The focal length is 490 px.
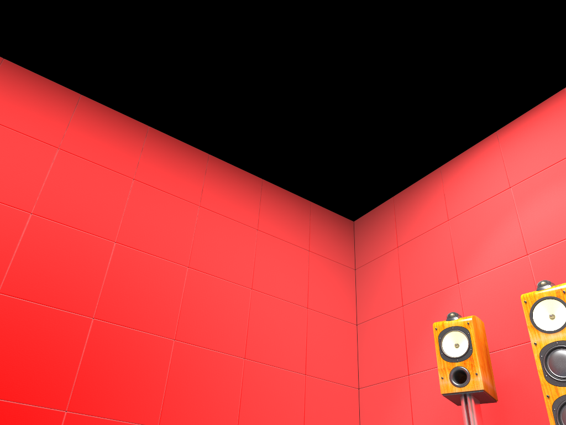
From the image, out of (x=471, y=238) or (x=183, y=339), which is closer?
(x=183, y=339)

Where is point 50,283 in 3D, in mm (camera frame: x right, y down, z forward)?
(-1292, 392, 2725)

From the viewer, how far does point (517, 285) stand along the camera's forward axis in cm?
288

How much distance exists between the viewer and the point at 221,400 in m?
3.00

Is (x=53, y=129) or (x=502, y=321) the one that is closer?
(x=502, y=321)

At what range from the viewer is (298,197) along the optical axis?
4215mm

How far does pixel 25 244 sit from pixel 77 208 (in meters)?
0.38

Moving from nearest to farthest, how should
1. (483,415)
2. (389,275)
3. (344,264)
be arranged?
(483,415) < (389,275) < (344,264)

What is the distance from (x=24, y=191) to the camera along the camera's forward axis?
2.87m

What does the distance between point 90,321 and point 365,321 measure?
2080mm

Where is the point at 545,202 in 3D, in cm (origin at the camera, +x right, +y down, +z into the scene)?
(157, -6, 293)

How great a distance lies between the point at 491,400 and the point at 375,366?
130 centimetres

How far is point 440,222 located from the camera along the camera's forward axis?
359 cm

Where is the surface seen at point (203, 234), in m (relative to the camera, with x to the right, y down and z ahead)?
(-0.57, 0.15, 3.47)

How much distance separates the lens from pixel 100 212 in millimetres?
3086

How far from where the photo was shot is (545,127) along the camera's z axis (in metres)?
3.13

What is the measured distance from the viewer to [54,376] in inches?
99.6

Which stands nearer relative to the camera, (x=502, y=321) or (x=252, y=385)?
(x=502, y=321)

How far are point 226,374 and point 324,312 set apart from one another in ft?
3.32

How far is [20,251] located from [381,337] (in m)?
2.49

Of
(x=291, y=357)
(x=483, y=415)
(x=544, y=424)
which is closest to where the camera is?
(x=544, y=424)

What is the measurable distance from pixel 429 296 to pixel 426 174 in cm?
103

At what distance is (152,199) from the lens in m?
3.36
